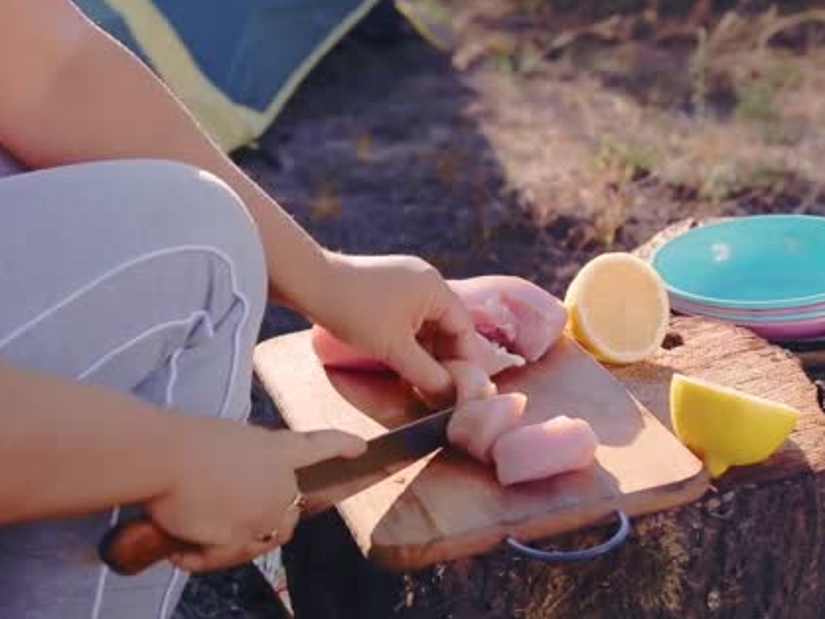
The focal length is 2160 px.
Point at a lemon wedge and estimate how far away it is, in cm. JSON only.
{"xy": [727, 424], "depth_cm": 138.5}
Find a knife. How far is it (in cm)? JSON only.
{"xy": [310, 483], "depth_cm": 127.5}
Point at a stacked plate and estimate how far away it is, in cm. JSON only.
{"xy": [788, 278], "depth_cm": 176.3}
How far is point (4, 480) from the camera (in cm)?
109.7
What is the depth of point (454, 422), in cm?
137.3
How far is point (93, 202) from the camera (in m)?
1.23
